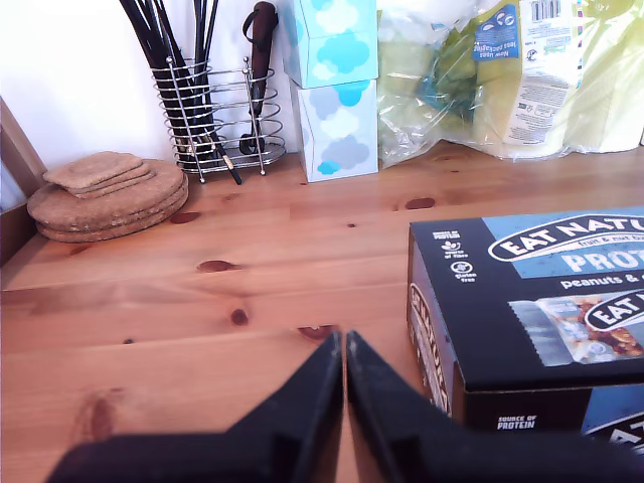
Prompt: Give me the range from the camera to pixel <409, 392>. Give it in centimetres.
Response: Depth: 9.4 centimetres.

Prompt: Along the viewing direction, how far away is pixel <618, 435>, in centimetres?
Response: Around 18.8 centimetres.

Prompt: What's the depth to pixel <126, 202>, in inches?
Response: Pixel <126, 202> sits about 21.8 inches away.

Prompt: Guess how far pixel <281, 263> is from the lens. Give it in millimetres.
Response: Roughly 479 millimetres.

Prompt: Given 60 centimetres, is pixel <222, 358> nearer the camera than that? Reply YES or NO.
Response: YES

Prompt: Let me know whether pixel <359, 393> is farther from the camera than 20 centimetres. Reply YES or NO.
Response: NO

